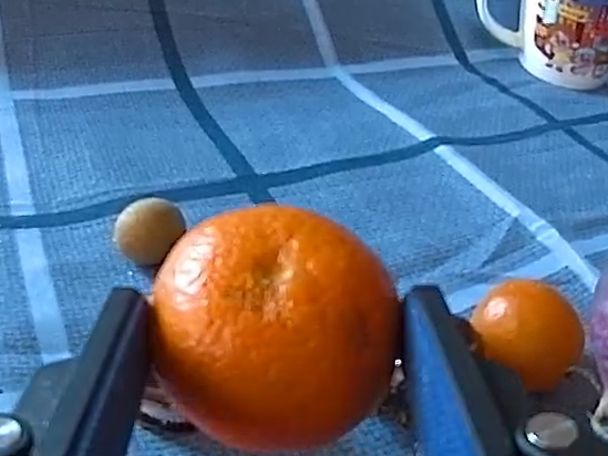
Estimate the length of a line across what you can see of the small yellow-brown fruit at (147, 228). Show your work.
Physical size ≈ 2.7 cm
Edge pixels: (125, 257), (169, 201)
Apparent size = √((169 − 125)² + (257 − 201)²) = 71 px
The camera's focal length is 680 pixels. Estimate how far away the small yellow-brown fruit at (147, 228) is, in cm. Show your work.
Distance = focal length × physical size ÷ apparent size = 680 × 2.7 ÷ 71 = 25.9 cm
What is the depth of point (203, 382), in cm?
10.6
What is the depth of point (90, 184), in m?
0.30
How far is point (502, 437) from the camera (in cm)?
7.6
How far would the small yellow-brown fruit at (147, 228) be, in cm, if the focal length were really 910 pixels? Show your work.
Distance = focal length × physical size ÷ apparent size = 910 × 2.7 ÷ 71 = 34.6 cm
